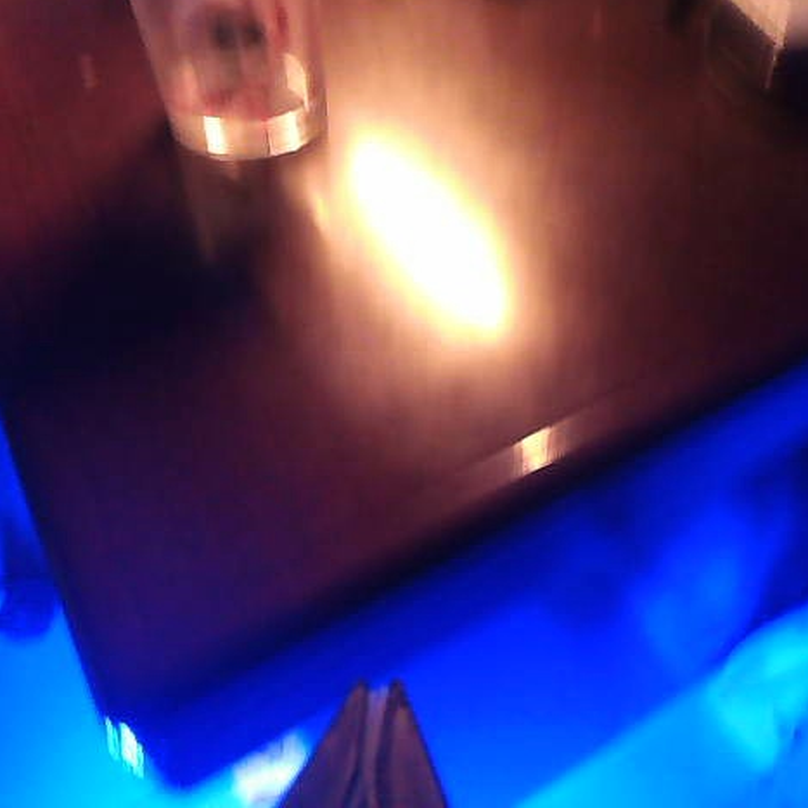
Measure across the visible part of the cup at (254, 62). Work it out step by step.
Real size ≈ 7.0 cm
Edge pixels: (154, 74), (318, 56)
Apparent size = √((318 - 154)² + (74 - 56)²) = 165 px
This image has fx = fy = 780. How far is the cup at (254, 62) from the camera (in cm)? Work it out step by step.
Distance = focal length · real size / apparent size = 780 · 7.0 / 165 = 33.1 cm
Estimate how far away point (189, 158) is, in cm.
35.3
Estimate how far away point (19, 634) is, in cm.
97.5
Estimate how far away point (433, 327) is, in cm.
27.5
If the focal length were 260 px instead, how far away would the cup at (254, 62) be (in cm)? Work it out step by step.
Distance = focal length · real size / apparent size = 260 · 7.0 / 165 = 11.0 cm
